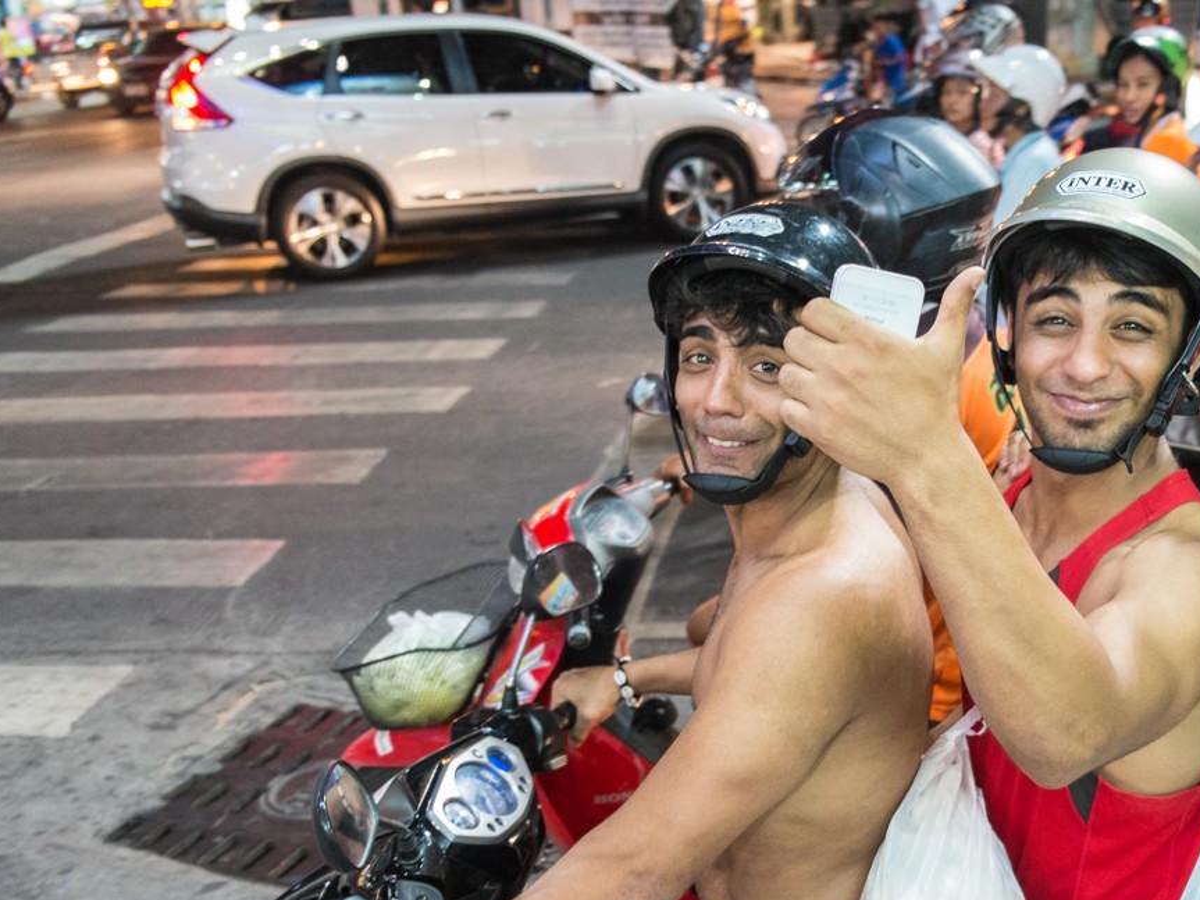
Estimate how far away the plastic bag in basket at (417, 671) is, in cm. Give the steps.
Edge pixels: (343, 672), (484, 671)
Real size ≈ 30.2 cm
Apparent size = sqrt((484 - 343)^2 + (672 - 671)^2) = 141 px
Focal length ≈ 1390 px
Depth = focal length * real size / apparent size = 1390 * 30.2 / 141 = 297.7 cm
